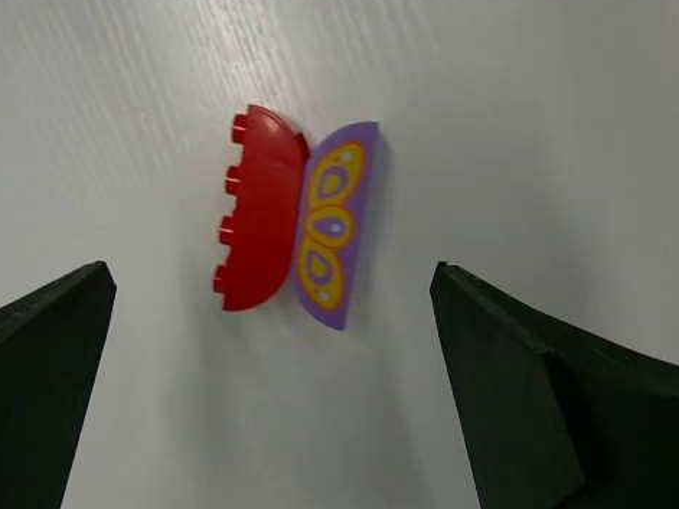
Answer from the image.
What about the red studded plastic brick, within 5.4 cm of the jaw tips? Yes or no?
Yes.
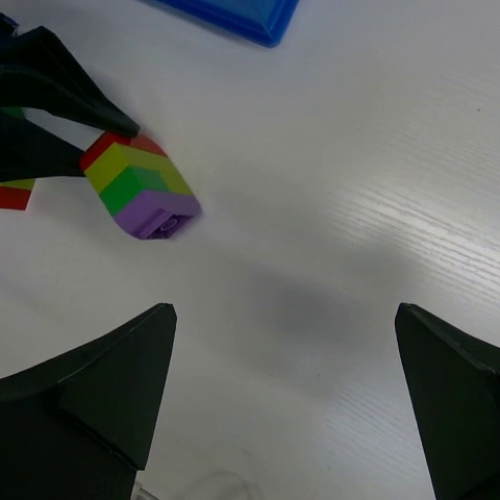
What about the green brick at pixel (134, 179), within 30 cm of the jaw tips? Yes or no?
Yes.
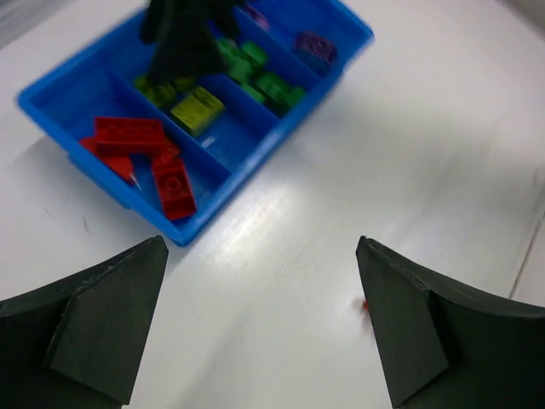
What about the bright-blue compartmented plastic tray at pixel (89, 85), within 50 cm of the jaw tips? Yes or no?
Yes.
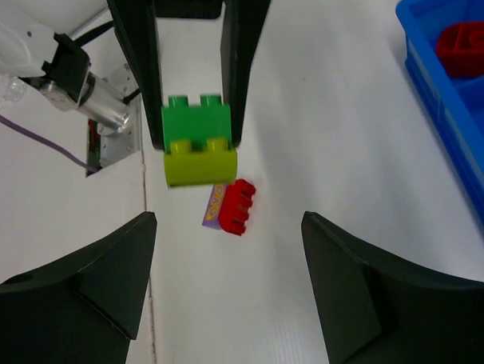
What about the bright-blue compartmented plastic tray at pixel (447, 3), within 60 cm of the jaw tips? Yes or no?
Yes.
